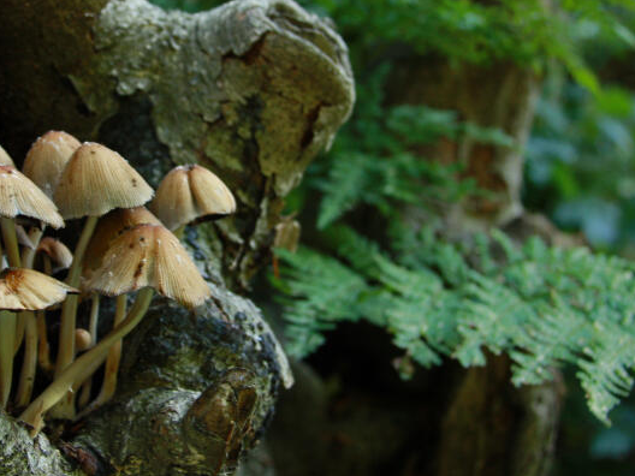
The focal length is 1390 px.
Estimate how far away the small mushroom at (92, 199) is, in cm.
38.4
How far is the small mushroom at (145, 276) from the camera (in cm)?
37.8
